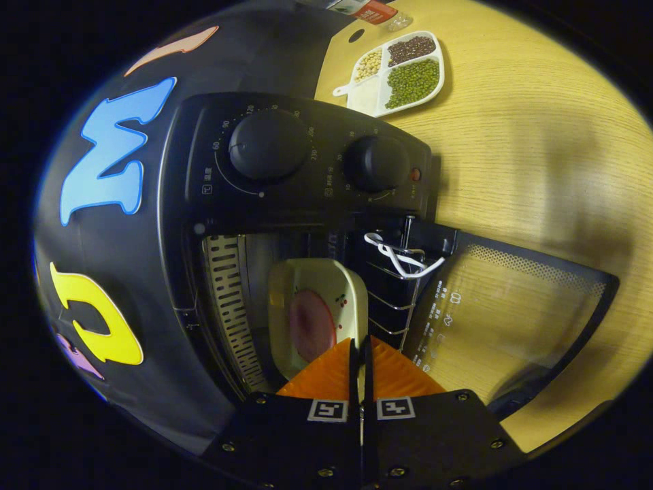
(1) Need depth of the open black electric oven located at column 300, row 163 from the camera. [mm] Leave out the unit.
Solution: 91
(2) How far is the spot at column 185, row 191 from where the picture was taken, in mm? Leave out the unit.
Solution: 79
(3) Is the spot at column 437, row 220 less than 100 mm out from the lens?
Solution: No.
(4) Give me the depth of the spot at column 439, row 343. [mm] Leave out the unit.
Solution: 167
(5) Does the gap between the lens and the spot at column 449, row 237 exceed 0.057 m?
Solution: Yes.
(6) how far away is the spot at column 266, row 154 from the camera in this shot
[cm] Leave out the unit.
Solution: 8.0
